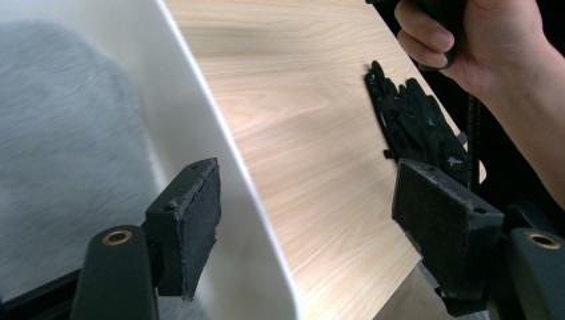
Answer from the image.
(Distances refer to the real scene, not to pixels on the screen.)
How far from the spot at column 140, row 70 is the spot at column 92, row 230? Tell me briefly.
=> Looks like 5 inches.
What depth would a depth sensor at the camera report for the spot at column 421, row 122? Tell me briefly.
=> I'd estimate 19 inches.
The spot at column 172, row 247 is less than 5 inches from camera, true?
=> Yes
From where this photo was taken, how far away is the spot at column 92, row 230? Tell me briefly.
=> I'd estimate 8 inches.
